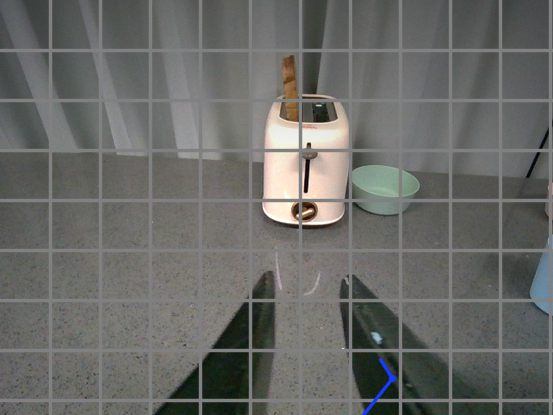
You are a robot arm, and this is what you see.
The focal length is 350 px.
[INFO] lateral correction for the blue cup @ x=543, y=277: Right by 31.0 centimetres
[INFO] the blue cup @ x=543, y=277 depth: 40.6 centimetres
